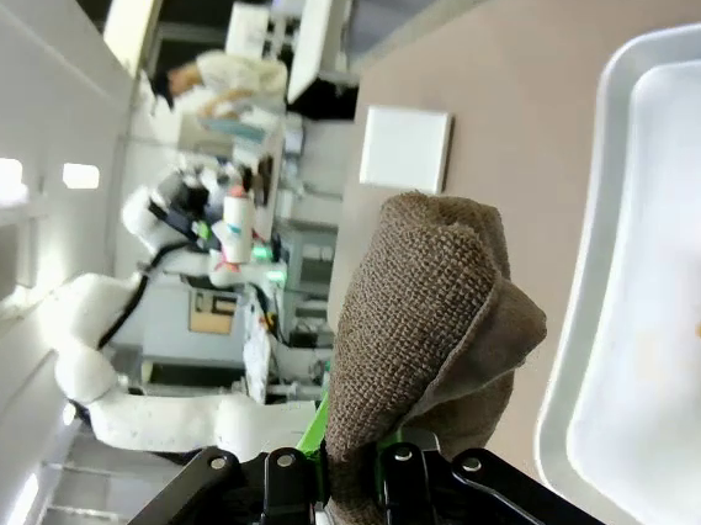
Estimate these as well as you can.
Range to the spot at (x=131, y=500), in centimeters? That's 310.6 centimeters.
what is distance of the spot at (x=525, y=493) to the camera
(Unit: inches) Approximately 3.3 inches.
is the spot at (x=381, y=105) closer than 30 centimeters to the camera no
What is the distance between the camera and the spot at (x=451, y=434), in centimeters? Its depth is about 13.3 centimeters.
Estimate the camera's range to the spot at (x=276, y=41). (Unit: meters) Its depth is about 4.428 meters.
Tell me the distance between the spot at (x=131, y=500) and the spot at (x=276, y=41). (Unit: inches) They're about 185.5 inches apart.
